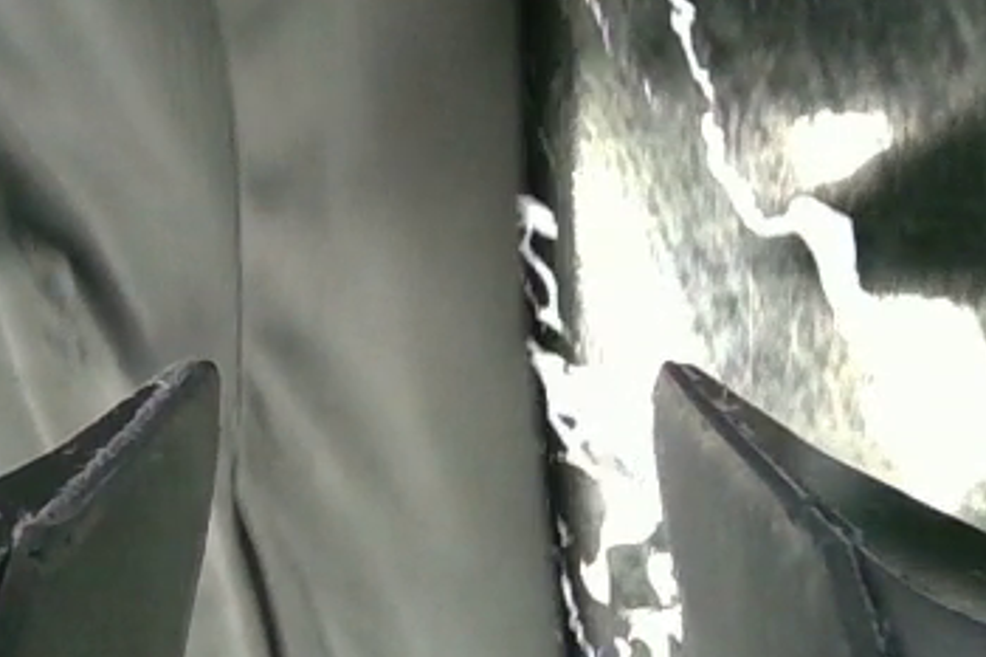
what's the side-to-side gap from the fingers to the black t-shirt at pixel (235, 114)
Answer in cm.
3.7 cm left

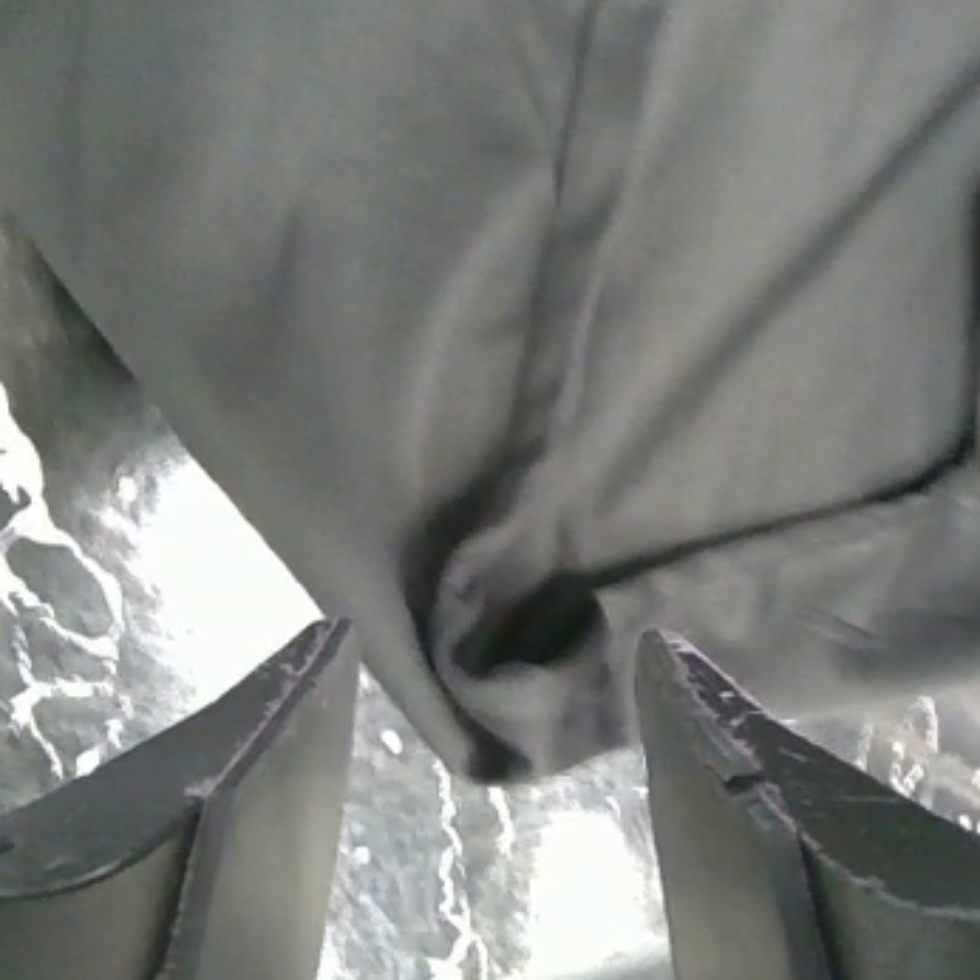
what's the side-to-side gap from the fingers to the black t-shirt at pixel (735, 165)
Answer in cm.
5.1 cm right

